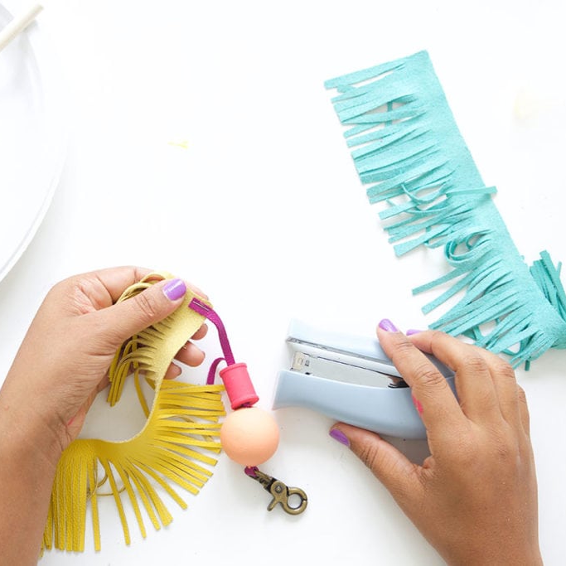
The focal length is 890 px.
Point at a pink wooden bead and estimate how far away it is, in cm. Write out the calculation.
Pixel: (249, 436)
Edges: (221, 433), (278, 438)
Apparent span = √((278 − 221)² + (438 − 433)²) = 57 px
Actual span ≈ 3.2 cm
Distance from the camera = focal length × actual span ÷ apparent span = 890 × 3.2 ÷ 57 = 50.0 cm
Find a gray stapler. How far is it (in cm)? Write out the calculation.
Pixel: (348, 382)
Edges: (288, 350), (423, 424)
Apparent span = √((423 − 288)² + (424 − 350)²) = 154 px
Actual span ≈ 8.9 cm
Distance from the camera = focal length × actual span ÷ apparent span = 890 × 8.9 ÷ 154 = 51.4 cm
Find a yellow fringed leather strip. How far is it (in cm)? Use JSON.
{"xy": [131, 457], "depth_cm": 52.8}
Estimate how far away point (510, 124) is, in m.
0.548
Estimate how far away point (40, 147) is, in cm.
53.9
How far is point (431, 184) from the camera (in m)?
0.542
